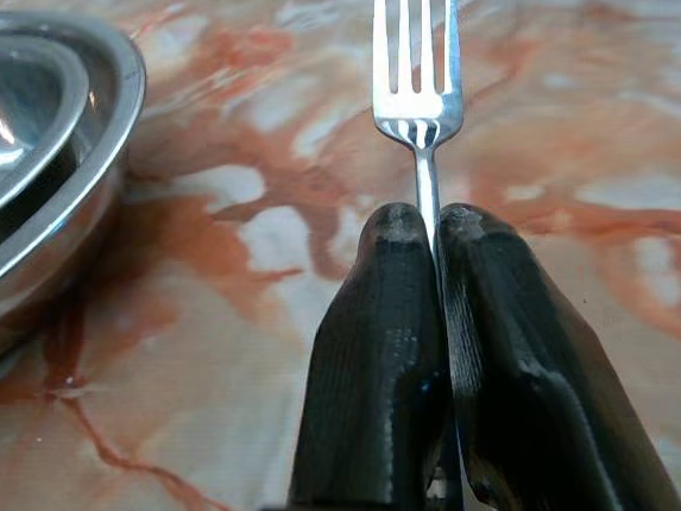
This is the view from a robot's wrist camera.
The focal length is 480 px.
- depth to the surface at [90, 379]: 5.3 inches.
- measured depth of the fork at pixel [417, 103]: 5.4 inches.
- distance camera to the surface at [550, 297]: 2.6 inches.
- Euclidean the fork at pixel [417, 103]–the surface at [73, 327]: 4.8 inches.
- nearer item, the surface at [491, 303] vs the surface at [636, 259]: The surface at [491, 303].
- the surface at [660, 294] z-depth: 5.1 inches.
